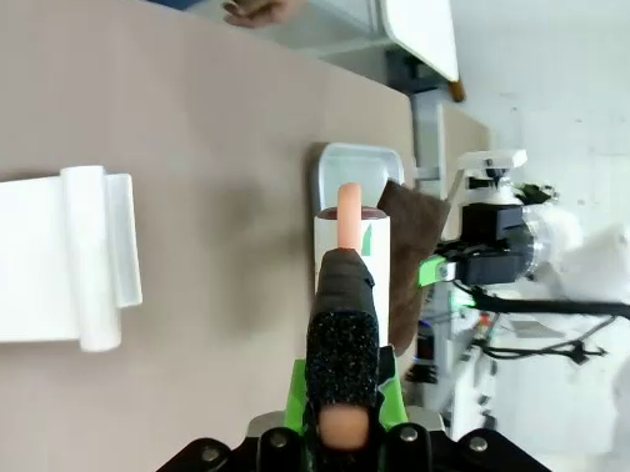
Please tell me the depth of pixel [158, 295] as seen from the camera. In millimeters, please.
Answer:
384 mm
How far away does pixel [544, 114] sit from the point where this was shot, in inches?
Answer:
121.1 in
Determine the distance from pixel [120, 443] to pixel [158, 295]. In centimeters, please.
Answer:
13.8 cm
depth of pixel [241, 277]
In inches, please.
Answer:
19.0 in
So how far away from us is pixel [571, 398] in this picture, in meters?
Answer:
3.177 m
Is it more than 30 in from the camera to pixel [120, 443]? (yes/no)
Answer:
no
